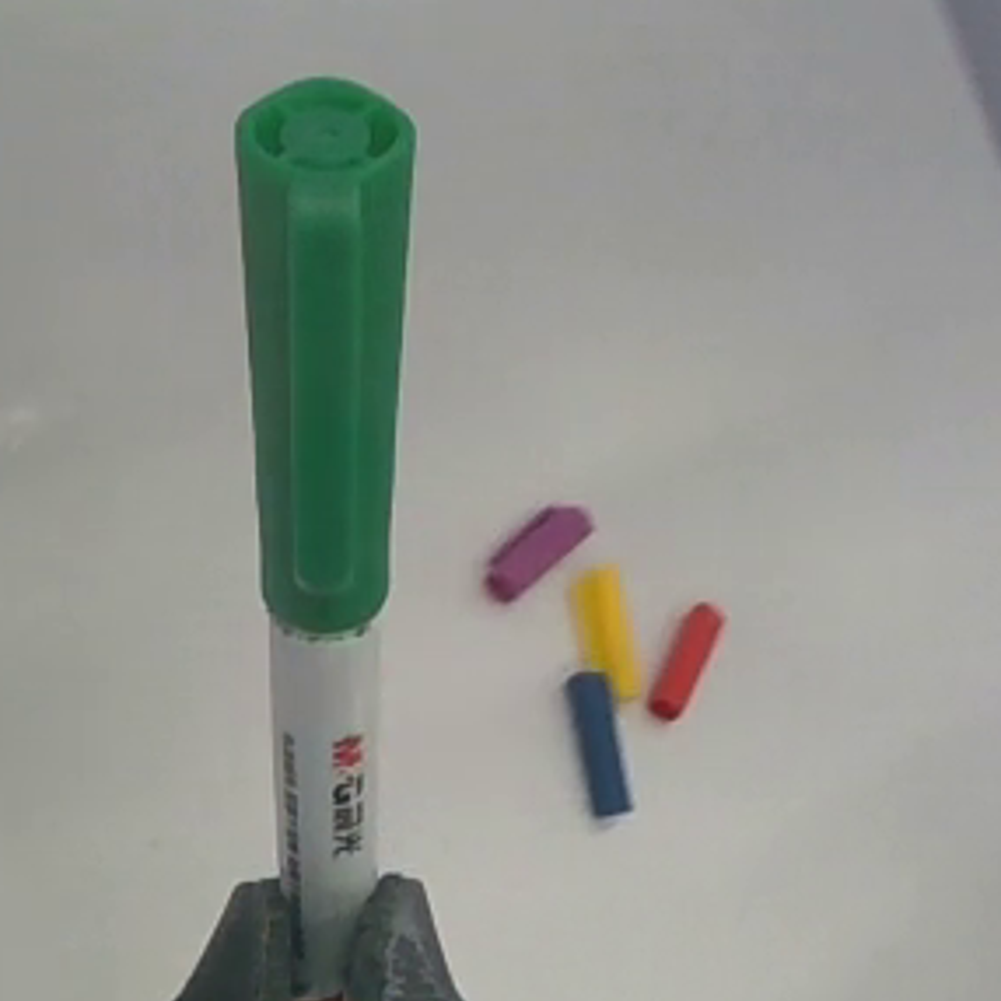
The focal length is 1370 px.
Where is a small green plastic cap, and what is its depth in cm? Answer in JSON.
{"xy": [320, 141], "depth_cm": 9.3}
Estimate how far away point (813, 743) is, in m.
0.465
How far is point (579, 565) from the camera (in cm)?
41.3
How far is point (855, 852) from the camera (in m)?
0.465
